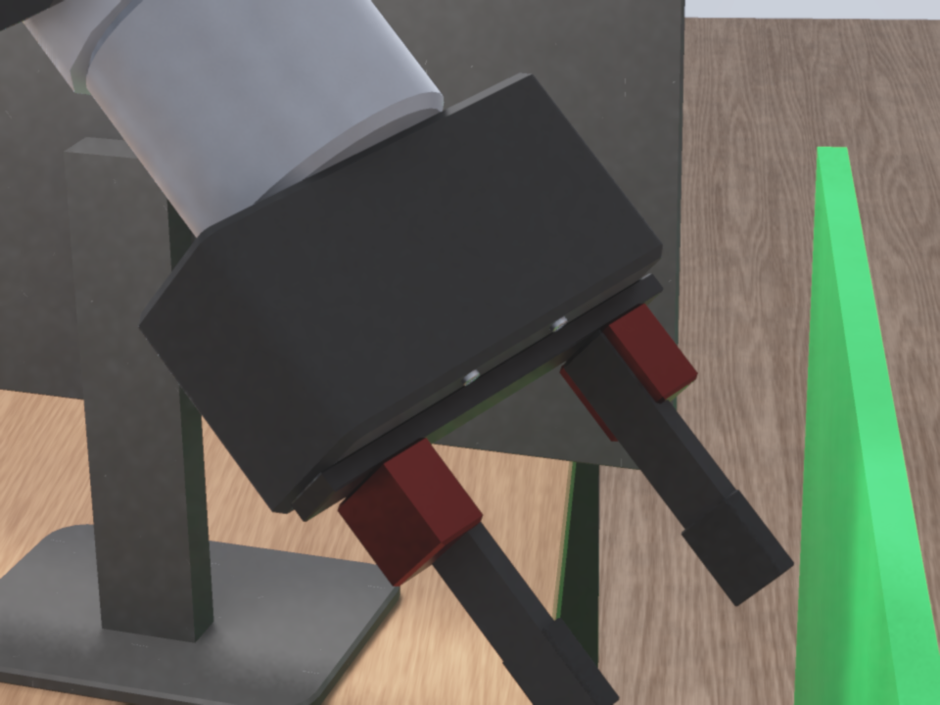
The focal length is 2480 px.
> Given the spot at x=46, y=80 and the spot at x=565, y=465, return the one farther from the camera.
the spot at x=565, y=465
> From the viewpoint of this shot, is the spot at x=310, y=279 under 0.4 meters away? Yes or no?
no
> Range to the spot at x=275, y=560?
1.41 meters
> Checking: how far is the spot at x=605, y=322 from my camera right now?
0.66 meters
> Say the depth of the spot at x=545, y=408.
1.24 meters
